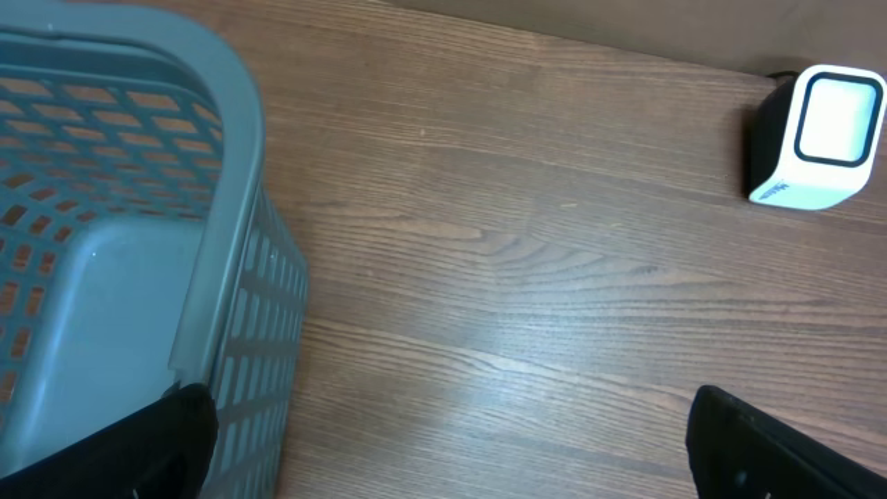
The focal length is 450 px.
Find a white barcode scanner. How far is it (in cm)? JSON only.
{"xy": [821, 112], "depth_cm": 42.8}
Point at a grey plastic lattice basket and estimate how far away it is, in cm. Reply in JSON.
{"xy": [155, 272], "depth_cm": 44.5}
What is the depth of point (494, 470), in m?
0.42
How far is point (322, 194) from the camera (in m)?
0.48
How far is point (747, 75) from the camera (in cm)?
52.8
